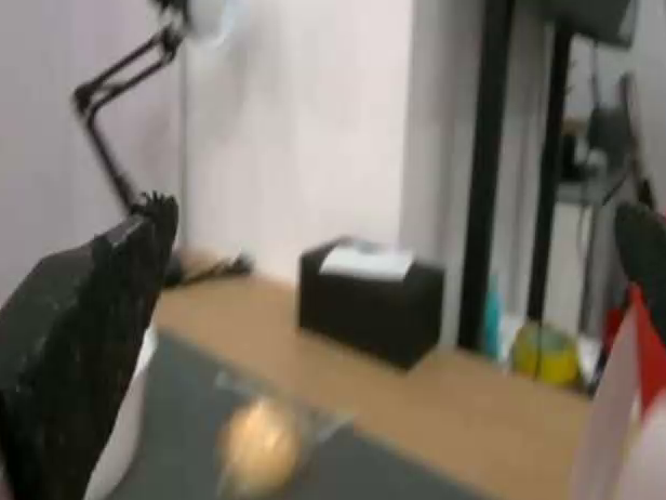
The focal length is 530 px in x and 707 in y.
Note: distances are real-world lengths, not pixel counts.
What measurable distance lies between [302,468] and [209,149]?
66.6 cm

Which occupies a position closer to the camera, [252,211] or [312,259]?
[312,259]

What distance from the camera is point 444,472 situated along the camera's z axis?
57.4 cm

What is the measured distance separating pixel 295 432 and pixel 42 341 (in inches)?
18.90

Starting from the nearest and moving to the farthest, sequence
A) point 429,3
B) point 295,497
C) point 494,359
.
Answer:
point 295,497 → point 429,3 → point 494,359

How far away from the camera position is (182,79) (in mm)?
1112

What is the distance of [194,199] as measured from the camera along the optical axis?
1.148 metres

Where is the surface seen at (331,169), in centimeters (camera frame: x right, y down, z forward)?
(-0.3, -10.8, 93.2)

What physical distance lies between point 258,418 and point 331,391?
18.3cm

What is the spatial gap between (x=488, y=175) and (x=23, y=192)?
1.022 metres

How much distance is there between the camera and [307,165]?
0.959m

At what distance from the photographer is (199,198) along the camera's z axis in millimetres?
1138

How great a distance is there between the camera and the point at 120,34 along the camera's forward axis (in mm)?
1166

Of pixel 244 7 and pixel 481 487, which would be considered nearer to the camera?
pixel 481 487

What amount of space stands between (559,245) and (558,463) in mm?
1260

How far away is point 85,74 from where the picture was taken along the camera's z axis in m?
1.246

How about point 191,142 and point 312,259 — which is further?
point 191,142

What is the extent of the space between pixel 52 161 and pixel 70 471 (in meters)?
1.334

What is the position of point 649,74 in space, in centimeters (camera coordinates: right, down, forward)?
(151.1, -62.9, 240.6)

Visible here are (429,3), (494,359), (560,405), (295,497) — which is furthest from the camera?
(494,359)

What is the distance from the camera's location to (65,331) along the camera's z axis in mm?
84

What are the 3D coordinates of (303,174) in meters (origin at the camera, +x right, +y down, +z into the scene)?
(-0.054, -0.105, 0.970)

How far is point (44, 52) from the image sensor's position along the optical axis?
1209 mm
